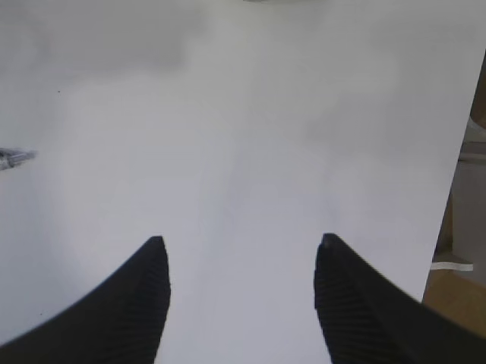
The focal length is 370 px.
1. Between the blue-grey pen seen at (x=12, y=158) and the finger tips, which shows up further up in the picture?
the blue-grey pen seen at (x=12, y=158)
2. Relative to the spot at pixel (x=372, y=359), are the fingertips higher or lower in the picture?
higher
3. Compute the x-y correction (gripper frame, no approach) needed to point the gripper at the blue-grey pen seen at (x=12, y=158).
16.4 cm left, then 3.5 cm down
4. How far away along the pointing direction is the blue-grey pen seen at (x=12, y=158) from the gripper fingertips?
~15.7 cm
